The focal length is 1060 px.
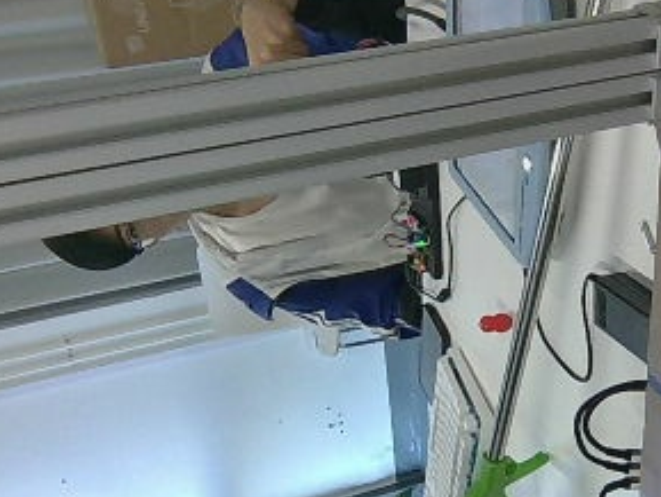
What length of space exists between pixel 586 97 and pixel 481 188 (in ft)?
1.645

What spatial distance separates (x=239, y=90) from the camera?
0.537m

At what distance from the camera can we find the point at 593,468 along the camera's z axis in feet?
3.388

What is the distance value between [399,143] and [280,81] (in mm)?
72

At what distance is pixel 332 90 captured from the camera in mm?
552

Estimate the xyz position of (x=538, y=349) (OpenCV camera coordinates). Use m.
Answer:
(0.218, 0.105, 1.100)

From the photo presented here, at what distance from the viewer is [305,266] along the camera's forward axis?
5.599 ft

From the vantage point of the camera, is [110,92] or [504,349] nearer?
[110,92]

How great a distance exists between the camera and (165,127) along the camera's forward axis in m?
0.535

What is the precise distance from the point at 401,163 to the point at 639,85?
14.8cm

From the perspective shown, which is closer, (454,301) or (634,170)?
(634,170)

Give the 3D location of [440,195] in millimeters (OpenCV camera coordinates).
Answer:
(134, -64, 1303)

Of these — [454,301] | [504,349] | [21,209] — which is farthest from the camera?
[454,301]

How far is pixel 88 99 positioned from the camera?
52.5 cm

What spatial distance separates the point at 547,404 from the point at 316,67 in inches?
25.57

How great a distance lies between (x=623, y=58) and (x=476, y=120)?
0.308ft

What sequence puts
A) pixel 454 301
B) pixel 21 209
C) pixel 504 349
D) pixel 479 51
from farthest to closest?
pixel 454 301 → pixel 504 349 → pixel 479 51 → pixel 21 209

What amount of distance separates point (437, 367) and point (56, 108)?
0.919m

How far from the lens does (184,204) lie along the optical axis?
1.796 feet

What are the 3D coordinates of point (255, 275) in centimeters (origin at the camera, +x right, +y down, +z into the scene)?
(-11.8, 4.4, 171.1)

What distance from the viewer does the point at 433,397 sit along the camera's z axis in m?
1.433

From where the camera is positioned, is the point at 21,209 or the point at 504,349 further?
the point at 504,349

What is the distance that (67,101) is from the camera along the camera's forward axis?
0.524 m
